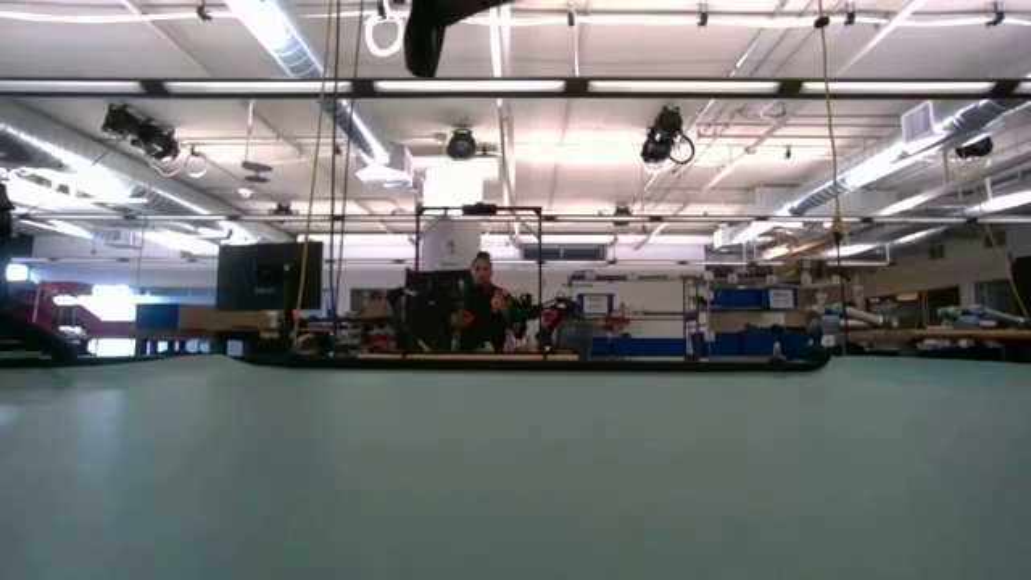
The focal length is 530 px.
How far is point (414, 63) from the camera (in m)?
0.458
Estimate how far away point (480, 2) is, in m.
0.419
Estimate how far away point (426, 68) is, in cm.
46.2
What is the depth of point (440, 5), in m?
0.412
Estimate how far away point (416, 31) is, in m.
0.448
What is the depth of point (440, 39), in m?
0.491
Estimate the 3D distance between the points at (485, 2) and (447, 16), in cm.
3.3
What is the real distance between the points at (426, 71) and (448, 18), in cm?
5.5
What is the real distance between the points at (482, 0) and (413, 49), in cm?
7.1
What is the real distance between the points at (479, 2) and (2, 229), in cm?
41.1
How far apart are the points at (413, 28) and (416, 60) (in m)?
0.025
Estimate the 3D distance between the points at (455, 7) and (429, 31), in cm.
5.2
